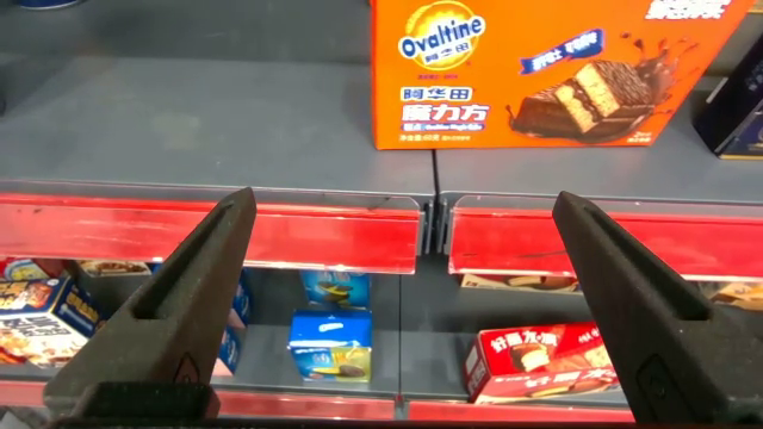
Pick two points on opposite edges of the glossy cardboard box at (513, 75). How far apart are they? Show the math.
True size ~ 19.2 cm
Opposite edges: (372, 75), (702, 75)
Size in pixels = 702 - 372 = 330 px
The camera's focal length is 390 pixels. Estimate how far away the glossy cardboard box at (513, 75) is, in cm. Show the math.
Depth = focal length * true size / size in pixels = 390 * 19.2 / 330 = 22.7 cm
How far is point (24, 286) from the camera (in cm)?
46.7
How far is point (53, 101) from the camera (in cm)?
28.3
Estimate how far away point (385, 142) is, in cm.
25.8
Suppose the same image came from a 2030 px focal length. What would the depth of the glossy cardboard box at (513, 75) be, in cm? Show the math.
Depth = focal length * true size / size in pixels = 2030 * 19.2 / 330 = 118.1 cm
